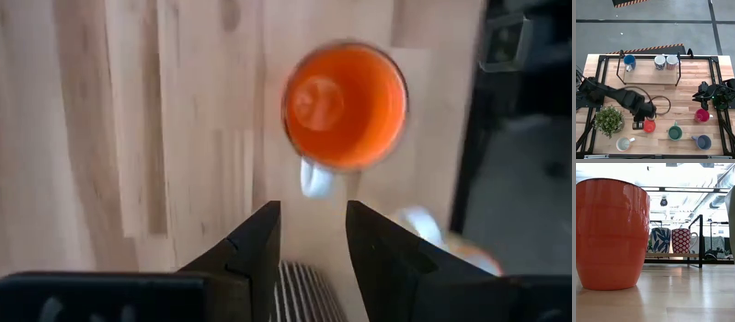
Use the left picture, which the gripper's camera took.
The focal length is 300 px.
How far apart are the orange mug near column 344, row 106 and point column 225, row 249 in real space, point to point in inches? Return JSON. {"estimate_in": 9}
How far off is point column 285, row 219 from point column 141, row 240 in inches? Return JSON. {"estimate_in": 6}
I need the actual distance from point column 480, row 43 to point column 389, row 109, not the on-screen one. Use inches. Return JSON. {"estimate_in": 7}
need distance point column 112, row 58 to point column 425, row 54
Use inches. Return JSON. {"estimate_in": 12}
